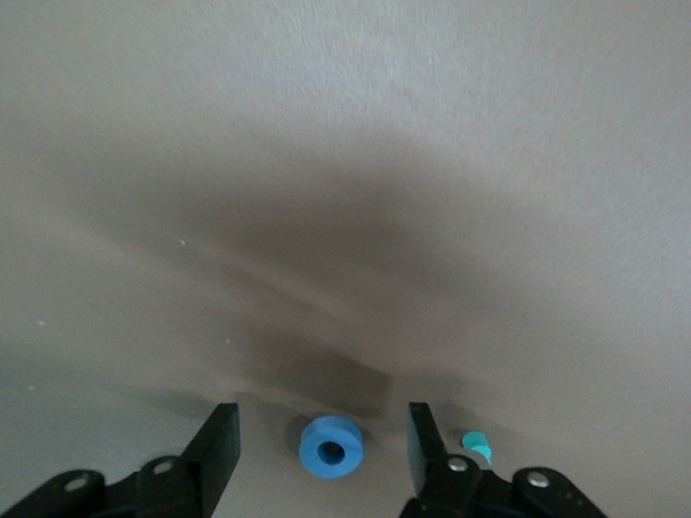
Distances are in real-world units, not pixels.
The segment joining pixel (556, 37) and pixel (16, 201) has a length of 181 mm.
Pixel (179, 149) sits 134 mm from the camera.
The estimated depth of pixel (385, 441) from the camera is 171 mm.
Seen from the camera, of pixel (381, 325) and pixel (253, 492) the further one is pixel (253, 492).
The camera depth at pixel (625, 189) is 140 mm.
The image puts pixel (16, 201) at a depth of 139 mm.
